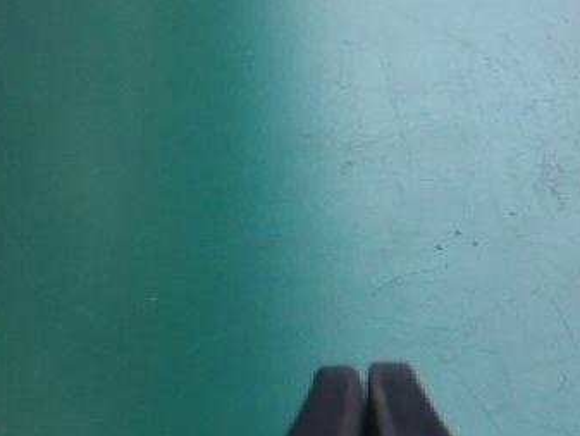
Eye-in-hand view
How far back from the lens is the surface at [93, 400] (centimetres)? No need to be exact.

34cm

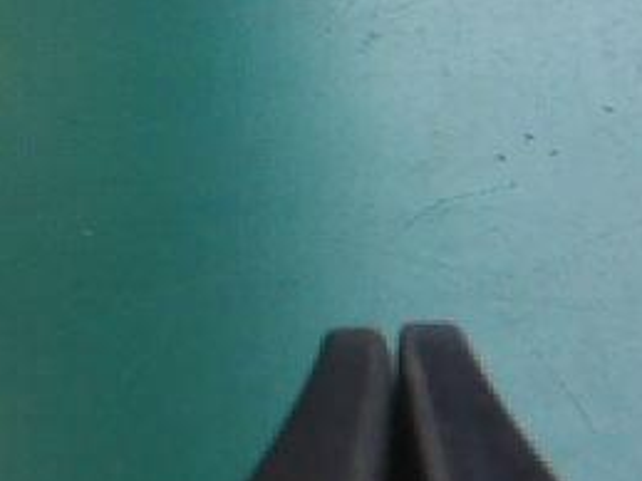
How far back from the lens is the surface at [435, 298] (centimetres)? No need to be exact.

35cm

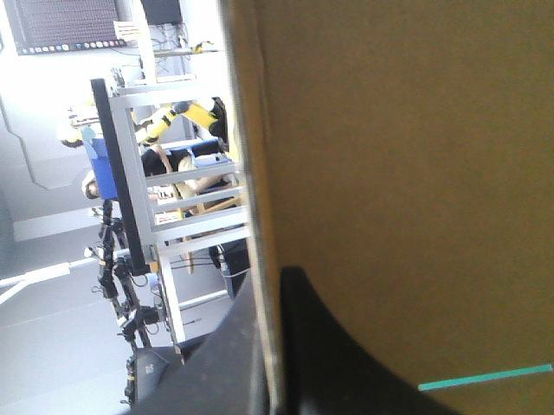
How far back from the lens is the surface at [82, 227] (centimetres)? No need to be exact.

590cm

